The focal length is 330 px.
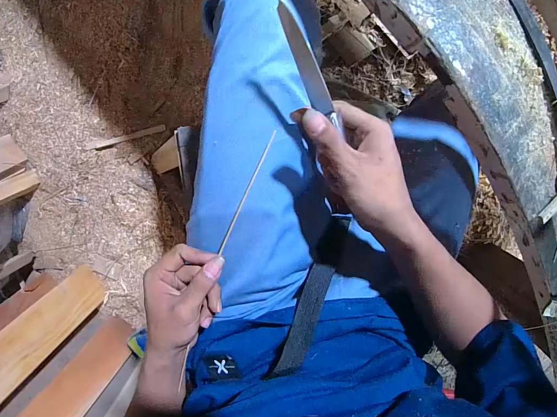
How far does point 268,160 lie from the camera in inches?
12.31

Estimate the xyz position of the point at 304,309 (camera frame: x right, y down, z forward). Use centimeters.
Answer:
(2.8, 10.6, 33.4)

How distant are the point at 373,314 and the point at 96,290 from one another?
0.833m

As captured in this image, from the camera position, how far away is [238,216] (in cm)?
32.4

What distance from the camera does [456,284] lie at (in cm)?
30.2

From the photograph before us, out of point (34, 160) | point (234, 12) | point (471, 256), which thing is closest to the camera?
point (234, 12)

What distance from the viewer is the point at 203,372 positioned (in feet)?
1.199

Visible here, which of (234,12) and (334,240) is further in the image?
(334,240)

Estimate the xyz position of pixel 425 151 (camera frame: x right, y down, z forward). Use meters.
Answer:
(0.217, -0.078, 0.445)

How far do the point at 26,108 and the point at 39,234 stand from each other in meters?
0.414

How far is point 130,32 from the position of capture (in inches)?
29.96

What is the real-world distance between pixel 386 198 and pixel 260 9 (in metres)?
0.217

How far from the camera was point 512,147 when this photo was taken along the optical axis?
0.264 metres

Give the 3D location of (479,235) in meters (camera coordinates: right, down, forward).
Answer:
(0.564, 0.092, 0.801)

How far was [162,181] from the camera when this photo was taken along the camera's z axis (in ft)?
2.605

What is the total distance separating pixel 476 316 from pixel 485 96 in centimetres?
22.9

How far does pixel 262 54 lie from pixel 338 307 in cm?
26.5

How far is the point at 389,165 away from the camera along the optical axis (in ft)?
0.898

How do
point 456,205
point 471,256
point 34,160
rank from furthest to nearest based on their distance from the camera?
point 34,160, point 471,256, point 456,205

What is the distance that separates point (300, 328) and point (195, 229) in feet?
0.502

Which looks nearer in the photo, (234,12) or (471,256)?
(234,12)

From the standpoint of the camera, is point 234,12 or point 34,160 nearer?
point 234,12

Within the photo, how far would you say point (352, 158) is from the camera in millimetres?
267
